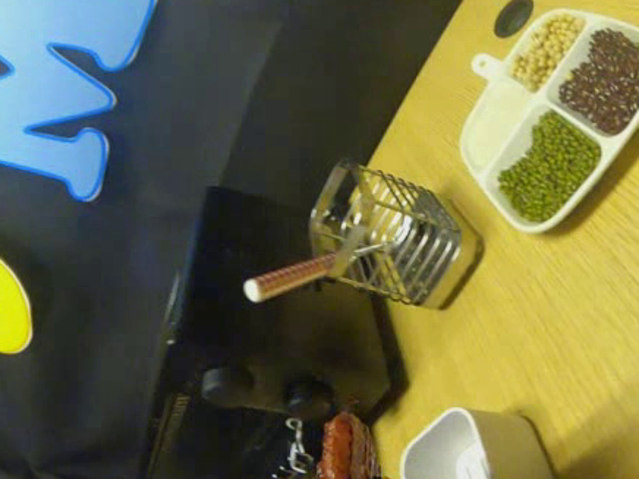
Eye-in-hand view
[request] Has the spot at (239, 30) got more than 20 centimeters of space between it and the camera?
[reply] yep
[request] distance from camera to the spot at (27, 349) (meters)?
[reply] approx. 0.720 meters
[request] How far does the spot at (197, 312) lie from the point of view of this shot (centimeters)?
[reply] approx. 32.0 centimeters
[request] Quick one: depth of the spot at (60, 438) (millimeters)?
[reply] approx. 758 millimeters
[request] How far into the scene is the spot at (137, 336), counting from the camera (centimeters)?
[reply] approx. 76.2 centimeters
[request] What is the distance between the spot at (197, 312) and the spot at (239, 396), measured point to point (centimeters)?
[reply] approx. 7.6 centimeters
